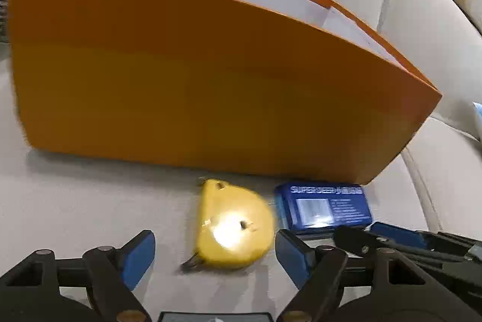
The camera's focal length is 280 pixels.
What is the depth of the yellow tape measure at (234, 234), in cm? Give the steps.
Real size ≈ 4.9 cm
Edges: (231, 268), (240, 186)
Size in pixels = √((240 − 231)² + (268 − 186)²) = 82 px
Distance from the camera = focal length × real size / size in pixels = 280 × 4.9 / 82 = 16.7 cm
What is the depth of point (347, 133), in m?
0.17
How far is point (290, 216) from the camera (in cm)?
18.5
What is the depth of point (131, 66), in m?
0.12
